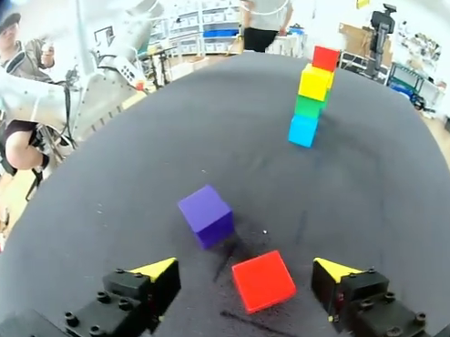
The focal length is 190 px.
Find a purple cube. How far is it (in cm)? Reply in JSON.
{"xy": [207, 213], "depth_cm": 13.0}
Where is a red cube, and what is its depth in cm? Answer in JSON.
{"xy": [263, 282], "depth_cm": 10.2}
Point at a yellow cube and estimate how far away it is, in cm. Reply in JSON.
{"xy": [314, 81], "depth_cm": 17.8}
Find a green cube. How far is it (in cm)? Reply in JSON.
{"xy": [308, 107], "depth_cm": 20.4}
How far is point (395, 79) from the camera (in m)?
2.461
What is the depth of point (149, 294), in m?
0.066
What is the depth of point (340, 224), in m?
0.162
